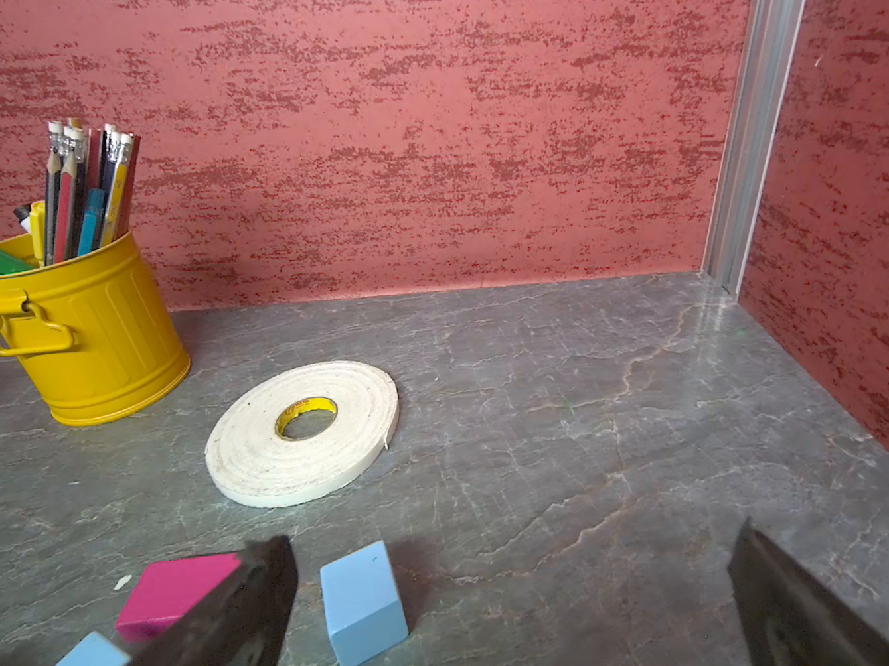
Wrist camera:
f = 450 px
Suppose the blue block seen at (367, 626) was accidentally set down in the magenta block seen at (177, 582)'s spot. To return it, should it go left or right in this view? -> Right.
Suppose an object were set at the exact midpoint of the blue block seen at (367, 626) and the magenta block seen at (177, 582). Would it show up left of the blue block seen at (367, 626) in the image? -> Yes.
